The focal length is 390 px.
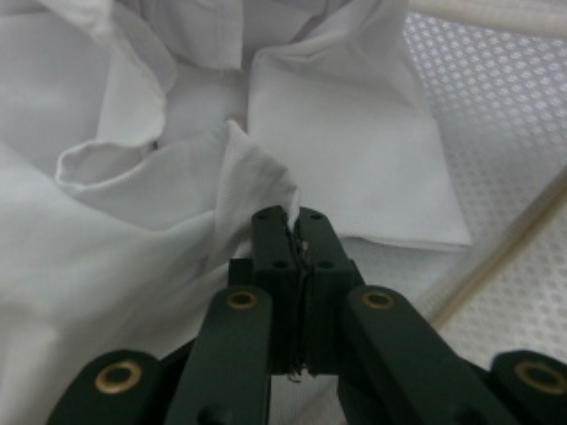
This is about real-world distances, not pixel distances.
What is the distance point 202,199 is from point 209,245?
0.73 inches

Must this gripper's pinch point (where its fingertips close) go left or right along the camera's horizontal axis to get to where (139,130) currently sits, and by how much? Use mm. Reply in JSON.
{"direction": "left", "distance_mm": 50}

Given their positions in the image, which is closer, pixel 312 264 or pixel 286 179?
pixel 312 264

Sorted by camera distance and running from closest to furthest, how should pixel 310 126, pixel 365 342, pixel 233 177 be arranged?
pixel 365 342
pixel 233 177
pixel 310 126

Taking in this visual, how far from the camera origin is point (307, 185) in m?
0.145

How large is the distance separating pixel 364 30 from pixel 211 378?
0.501 ft

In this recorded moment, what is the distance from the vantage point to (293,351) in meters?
0.079

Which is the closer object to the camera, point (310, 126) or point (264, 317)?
point (264, 317)

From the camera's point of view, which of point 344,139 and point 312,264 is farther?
point 344,139

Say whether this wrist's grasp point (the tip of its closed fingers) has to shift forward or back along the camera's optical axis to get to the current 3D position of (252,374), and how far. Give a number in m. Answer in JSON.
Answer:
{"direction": "back", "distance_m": 0.061}

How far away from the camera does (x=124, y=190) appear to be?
119 mm

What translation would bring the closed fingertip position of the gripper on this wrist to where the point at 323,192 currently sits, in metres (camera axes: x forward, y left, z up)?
(0.031, -0.014, 0.015)

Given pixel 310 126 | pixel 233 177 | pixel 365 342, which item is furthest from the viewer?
pixel 310 126

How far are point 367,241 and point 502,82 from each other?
13.0cm

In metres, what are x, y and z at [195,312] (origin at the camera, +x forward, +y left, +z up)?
(0.117, 0.027, -0.031)

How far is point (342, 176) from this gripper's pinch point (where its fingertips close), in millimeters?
48

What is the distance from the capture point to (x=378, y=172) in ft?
0.508

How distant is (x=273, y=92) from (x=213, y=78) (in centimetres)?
2.7

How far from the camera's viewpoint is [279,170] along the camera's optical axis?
0.386 ft

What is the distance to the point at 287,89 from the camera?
16.1cm

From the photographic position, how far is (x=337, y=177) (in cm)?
15.0

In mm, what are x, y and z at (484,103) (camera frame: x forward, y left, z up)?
(204, -102, 56)

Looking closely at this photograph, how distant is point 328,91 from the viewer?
0.545ft

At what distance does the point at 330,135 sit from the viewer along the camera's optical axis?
0.158 m

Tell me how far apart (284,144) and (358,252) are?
0.050 meters

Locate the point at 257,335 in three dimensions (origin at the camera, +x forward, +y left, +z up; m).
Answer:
(0.060, 0.004, -0.019)

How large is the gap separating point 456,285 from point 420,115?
0.073m
